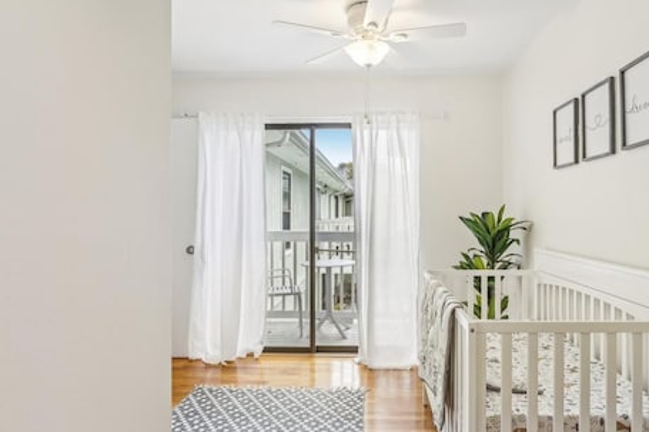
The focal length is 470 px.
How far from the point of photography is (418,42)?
122 inches

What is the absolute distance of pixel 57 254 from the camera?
0.66m

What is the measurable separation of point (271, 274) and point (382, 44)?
91.5 inches

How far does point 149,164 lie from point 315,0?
77.8 inches

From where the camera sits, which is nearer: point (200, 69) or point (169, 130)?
point (169, 130)

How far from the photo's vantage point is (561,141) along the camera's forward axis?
2614mm

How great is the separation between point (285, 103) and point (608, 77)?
2506 mm

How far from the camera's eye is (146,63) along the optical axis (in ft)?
3.00

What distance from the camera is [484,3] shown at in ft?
8.30

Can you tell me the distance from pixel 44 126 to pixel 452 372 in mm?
1717

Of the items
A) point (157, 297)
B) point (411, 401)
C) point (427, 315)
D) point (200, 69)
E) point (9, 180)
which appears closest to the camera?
point (9, 180)

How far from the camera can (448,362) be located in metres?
1.87

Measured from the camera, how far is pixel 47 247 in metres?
0.64

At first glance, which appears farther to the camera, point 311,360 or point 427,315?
point 311,360

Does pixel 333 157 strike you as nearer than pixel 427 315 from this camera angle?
No

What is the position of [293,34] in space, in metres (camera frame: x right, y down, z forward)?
(-0.19, -1.16, 3.05)

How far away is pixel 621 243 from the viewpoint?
197 cm

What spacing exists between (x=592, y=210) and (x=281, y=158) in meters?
2.68

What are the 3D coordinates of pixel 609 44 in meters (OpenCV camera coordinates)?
(1.31, -0.78, 2.05)

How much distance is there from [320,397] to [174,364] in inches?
56.0

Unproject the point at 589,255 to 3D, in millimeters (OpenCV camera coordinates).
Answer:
(1356, 204, 2276)

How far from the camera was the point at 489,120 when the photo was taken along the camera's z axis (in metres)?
3.75

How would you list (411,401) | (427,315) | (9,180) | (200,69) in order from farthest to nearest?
(200,69), (411,401), (427,315), (9,180)
